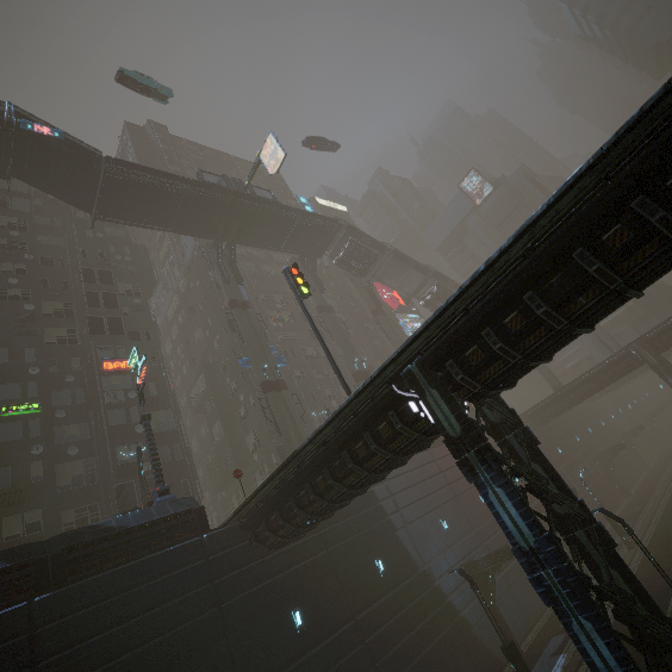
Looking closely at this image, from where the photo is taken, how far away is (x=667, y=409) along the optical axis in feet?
258

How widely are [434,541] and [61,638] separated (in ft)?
63.8

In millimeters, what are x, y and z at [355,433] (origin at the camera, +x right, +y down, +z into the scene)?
(667, 3242, 13019)

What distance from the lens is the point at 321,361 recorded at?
47.3 meters

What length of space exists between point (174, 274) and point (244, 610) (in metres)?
44.2

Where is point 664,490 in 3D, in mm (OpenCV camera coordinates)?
(31782, 14815, 37381)

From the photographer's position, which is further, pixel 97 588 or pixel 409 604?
pixel 409 604

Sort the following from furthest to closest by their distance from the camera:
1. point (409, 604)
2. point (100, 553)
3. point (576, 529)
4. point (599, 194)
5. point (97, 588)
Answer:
point (409, 604) > point (100, 553) > point (97, 588) > point (576, 529) > point (599, 194)

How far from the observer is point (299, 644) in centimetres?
1708

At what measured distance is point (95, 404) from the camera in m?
29.0

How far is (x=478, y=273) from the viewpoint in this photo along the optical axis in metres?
8.83

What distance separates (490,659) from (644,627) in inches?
658

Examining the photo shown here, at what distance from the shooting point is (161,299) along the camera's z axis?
55.0 metres

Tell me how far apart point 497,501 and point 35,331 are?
33412mm

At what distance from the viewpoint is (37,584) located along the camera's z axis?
14.0 meters

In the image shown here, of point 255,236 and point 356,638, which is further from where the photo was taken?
point 255,236

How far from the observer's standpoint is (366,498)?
77.6 feet

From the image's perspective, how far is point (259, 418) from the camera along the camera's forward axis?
118 ft

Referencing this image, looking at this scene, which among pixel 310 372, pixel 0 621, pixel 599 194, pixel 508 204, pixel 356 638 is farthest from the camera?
pixel 508 204

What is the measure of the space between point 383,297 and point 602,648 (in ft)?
192

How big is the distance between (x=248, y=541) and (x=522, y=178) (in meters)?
71.3

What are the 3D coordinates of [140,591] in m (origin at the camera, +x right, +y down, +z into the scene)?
(-7.54, 9.79, 15.08)

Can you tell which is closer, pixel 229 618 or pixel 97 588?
pixel 97 588
